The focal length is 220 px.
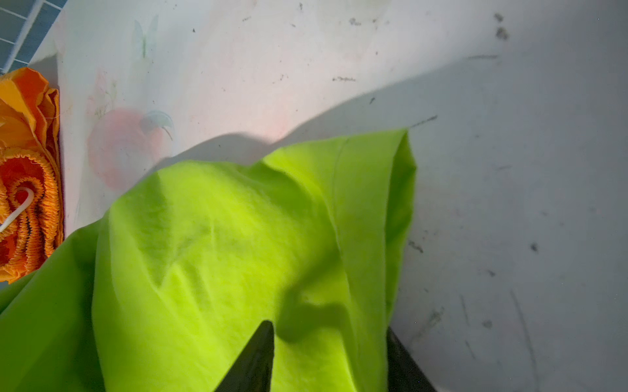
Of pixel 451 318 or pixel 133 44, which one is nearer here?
pixel 451 318

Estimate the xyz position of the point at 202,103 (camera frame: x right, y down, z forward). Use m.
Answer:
(-0.078, -0.063, 0.148)

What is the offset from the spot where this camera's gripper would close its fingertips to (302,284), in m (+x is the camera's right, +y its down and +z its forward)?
(-0.006, -0.018, 0.001)

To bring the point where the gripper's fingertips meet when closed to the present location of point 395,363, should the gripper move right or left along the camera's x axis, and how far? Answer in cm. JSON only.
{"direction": "right", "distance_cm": 2.5}

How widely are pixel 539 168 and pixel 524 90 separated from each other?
24 mm

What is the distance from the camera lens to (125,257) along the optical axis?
0.14 meters

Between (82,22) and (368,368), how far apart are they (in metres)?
0.40

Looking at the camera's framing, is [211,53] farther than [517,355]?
Yes

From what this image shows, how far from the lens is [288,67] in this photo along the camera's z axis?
0.11 m

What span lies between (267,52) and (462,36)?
90 millimetres

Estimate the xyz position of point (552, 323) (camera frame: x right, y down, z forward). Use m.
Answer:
(0.073, 0.035, 0.069)

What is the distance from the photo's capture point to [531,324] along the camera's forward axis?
0.234ft

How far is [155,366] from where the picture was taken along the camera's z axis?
133mm

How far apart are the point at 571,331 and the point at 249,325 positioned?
0.379 feet

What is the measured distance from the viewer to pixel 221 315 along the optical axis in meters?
0.11

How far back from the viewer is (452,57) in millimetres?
78

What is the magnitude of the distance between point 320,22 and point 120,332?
208mm

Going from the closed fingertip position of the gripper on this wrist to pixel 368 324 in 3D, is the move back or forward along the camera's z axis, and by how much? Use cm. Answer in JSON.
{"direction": "back", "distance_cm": 2.1}

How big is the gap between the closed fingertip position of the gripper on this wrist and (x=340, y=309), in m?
0.01

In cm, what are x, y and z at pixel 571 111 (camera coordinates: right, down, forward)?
(7.4, -2.5, 6.5)

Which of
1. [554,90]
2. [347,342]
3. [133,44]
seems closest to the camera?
[554,90]

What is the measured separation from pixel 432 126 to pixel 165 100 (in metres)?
0.19

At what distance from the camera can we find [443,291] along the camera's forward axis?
8.3cm

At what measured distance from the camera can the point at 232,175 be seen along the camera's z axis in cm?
11.1

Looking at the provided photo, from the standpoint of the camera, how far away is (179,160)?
0.16 meters

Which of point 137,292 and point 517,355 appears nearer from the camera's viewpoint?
point 517,355

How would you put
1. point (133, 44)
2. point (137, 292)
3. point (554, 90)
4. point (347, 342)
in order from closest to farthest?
point (554, 90)
point (347, 342)
point (137, 292)
point (133, 44)
